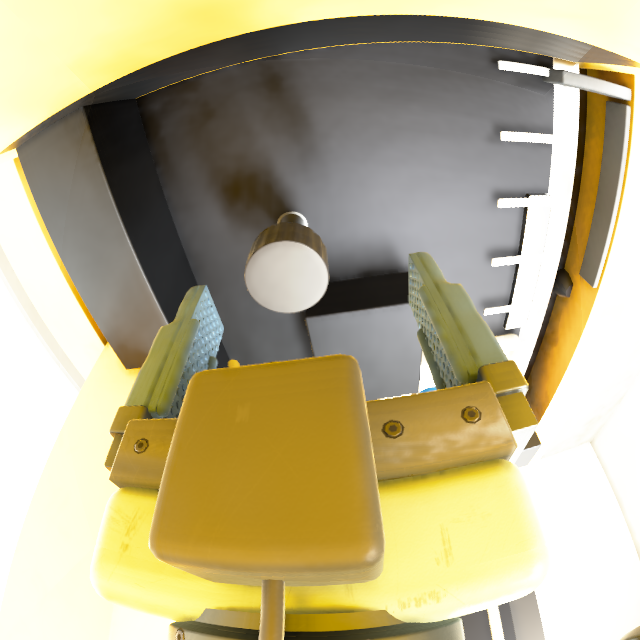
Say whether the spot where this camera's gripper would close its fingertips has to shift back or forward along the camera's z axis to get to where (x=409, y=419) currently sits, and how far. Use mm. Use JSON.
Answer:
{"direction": "back", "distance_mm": 90}

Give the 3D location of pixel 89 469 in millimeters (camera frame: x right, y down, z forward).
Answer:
(-167, 108, 184)

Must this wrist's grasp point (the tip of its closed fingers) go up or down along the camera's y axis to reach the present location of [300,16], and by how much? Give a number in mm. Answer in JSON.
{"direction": "up", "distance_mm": 111}

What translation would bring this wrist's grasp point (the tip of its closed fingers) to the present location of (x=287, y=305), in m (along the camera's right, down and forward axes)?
(-0.016, 0.004, 0.056)

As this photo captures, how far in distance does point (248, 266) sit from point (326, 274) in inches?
1.86

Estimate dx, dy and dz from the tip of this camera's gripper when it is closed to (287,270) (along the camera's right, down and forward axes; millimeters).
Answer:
(-15, -17, 40)

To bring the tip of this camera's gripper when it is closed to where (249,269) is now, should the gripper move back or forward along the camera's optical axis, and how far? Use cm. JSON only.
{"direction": "forward", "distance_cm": 3.9}

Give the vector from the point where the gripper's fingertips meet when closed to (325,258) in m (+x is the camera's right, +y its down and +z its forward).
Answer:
(0.008, -0.025, 0.046)

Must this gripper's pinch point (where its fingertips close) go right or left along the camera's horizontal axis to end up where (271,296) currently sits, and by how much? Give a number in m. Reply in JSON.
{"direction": "left", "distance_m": 0.026}

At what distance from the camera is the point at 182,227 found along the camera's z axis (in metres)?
0.266

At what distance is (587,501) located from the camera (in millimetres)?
2142

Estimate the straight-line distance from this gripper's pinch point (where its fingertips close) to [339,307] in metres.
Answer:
0.116

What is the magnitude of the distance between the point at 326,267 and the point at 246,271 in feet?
0.159

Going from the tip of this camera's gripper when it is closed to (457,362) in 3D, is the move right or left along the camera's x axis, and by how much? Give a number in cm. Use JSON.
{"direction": "right", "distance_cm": 4.5}

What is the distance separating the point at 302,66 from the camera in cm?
19.1

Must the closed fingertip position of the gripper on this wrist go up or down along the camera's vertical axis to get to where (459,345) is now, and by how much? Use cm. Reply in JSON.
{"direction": "down", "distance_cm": 2.1}

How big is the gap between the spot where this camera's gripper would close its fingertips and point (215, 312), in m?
0.047

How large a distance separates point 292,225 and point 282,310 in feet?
0.181

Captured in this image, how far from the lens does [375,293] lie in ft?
0.919

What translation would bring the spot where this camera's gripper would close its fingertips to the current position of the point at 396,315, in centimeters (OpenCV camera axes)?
(6.8, 0.9, 11.2)
